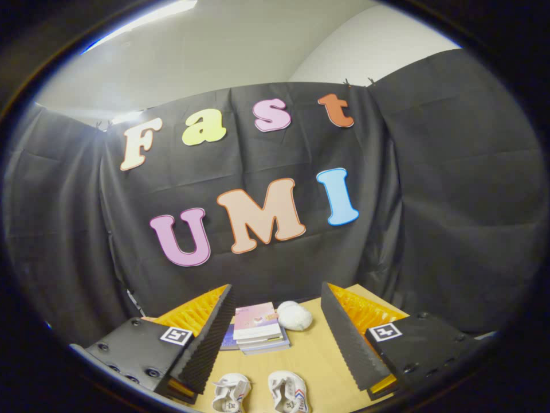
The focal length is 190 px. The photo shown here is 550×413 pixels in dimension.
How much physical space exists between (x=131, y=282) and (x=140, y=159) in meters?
0.78

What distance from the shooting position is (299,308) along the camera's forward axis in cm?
56.7

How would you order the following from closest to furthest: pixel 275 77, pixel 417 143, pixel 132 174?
pixel 417 143
pixel 132 174
pixel 275 77

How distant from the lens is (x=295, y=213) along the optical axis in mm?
860

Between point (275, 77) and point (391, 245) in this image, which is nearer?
point (391, 245)

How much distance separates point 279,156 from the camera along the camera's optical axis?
2.869 feet

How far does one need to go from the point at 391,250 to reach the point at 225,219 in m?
0.84

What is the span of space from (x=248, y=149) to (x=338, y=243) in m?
0.68

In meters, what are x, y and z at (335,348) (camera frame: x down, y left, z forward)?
(0.503, -0.184, 0.397)

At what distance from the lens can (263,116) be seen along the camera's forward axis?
0.89 m

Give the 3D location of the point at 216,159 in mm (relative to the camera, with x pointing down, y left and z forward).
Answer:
(-261, 282, 847)

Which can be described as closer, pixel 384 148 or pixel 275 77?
pixel 384 148

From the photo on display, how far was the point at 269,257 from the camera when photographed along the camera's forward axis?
83.8cm

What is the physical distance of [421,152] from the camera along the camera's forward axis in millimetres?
643

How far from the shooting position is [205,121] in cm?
85.7

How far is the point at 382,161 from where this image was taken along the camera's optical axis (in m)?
0.84

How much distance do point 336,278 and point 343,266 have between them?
0.259ft

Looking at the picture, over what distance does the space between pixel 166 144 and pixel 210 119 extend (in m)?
0.28

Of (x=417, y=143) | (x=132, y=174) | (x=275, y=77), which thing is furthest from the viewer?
(x=275, y=77)

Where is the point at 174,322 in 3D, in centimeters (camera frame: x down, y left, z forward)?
(7.8, 6.2, 8.0)

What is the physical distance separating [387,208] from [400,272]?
16.56 inches

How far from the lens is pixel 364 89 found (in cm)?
86.6
